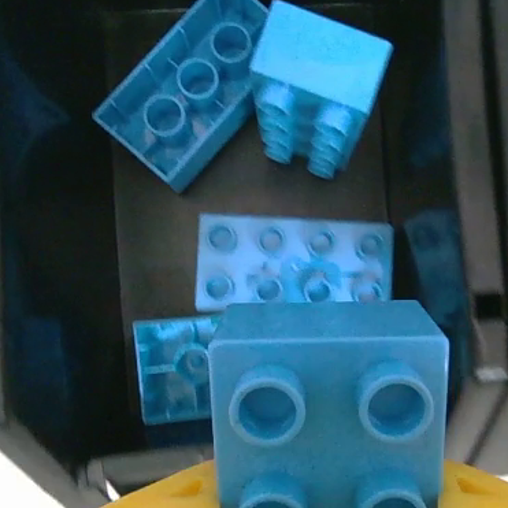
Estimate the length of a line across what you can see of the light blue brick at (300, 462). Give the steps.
Physical span ≈ 3.0 cm
Edge pixels: (217, 462), (442, 462)
Span in pixels = 442 − 217 = 225 px
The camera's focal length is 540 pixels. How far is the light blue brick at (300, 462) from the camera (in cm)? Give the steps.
Distance = focal length × physical span / span in pixels = 540 × 3.0 / 225 = 7.2 cm
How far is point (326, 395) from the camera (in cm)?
6.8
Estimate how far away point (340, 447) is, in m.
0.069
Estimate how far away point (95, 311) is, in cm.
16.8
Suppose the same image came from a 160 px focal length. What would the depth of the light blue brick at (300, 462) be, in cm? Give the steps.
Distance = focal length × physical span / span in pixels = 160 × 3.0 / 225 = 2.1 cm
